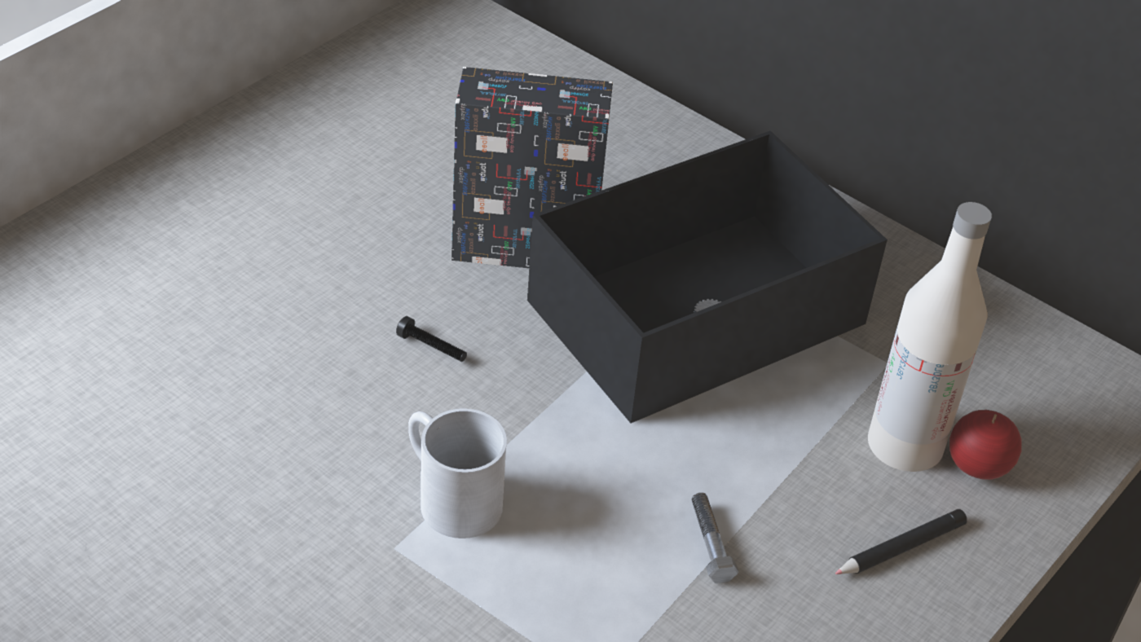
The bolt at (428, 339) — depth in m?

1.8 m.

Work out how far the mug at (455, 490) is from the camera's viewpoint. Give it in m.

1.6 m.

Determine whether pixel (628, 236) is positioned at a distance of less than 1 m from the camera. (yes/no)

No.

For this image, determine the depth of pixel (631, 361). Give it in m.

1.7 m.

